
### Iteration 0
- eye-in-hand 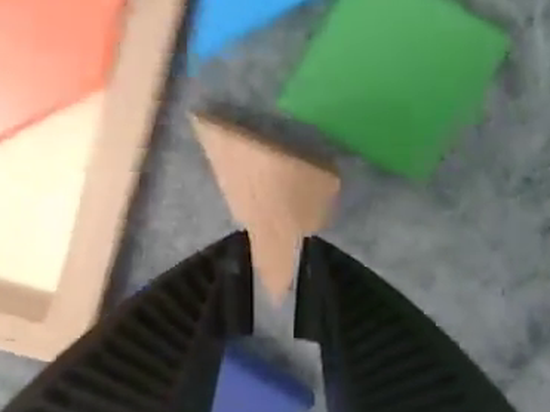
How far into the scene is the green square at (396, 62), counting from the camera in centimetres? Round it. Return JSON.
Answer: {"answer_cm": 13}
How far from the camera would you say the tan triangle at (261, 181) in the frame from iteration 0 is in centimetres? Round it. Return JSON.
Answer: {"answer_cm": 14}
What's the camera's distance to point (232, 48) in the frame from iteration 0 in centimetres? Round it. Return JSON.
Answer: {"answer_cm": 14}

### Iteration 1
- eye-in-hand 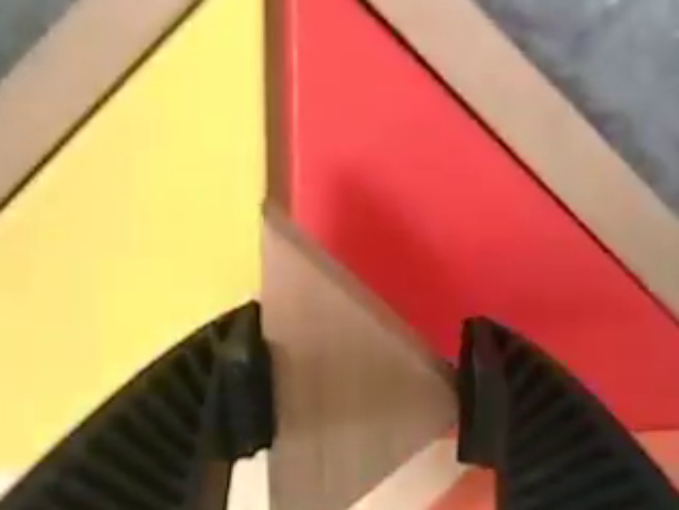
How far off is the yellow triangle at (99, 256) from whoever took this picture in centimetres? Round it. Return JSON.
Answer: {"answer_cm": 13}
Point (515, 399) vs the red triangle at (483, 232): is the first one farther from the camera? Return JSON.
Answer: {"answer": false}
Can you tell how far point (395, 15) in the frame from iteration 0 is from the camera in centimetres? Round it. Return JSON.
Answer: {"answer_cm": 13}
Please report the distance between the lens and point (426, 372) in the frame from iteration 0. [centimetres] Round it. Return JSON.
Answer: {"answer_cm": 9}
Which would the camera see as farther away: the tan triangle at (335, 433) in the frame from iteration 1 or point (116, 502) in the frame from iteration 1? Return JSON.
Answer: {"answer": "tan triangle at (335, 433) in the frame from iteration 1"}
